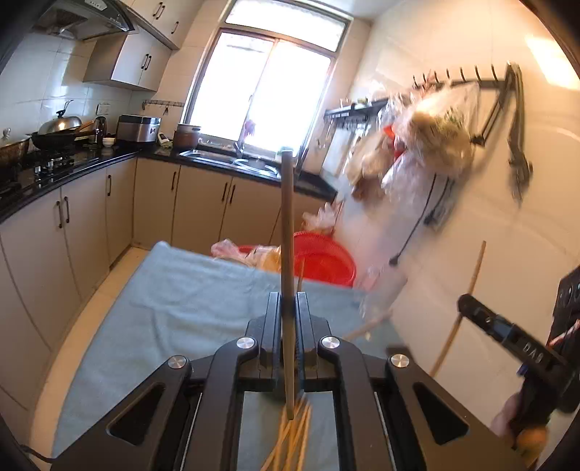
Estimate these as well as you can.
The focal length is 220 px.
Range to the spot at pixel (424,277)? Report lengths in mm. Estimated at 634 mm.
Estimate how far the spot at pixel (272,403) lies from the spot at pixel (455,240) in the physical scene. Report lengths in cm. My estimate is 64.3 cm.
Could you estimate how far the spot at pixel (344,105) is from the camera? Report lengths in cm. The spot at pixel (344,105) sits about 128.4 cm away.
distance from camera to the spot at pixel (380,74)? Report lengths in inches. Close to 43.7 in.
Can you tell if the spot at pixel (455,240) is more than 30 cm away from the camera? Yes
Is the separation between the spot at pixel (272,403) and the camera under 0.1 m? No
